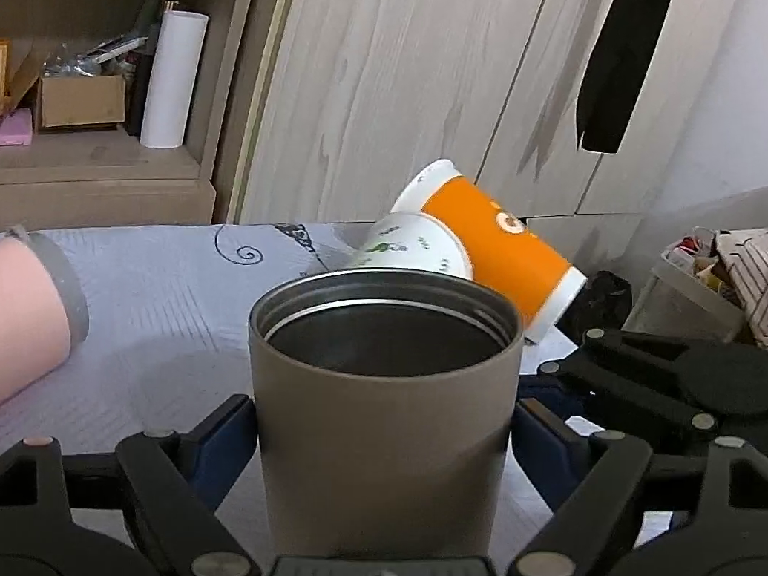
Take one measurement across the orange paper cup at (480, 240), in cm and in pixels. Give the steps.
True span ≈ 14.2 cm
Endpoints: (412, 180), (563, 313)
Span in pixels = √((563 − 412)² + (313 − 180)²) = 201 px
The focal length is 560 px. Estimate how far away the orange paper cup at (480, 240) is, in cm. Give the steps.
Depth = focal length × true span / span in pixels = 560 × 14.2 / 201 = 39.6 cm
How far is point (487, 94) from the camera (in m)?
0.778
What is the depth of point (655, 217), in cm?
137.5
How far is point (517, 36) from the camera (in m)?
0.741
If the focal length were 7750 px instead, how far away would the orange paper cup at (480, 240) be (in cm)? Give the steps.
Depth = focal length × true span / span in pixels = 7750 × 14.2 / 201 = 547.5 cm
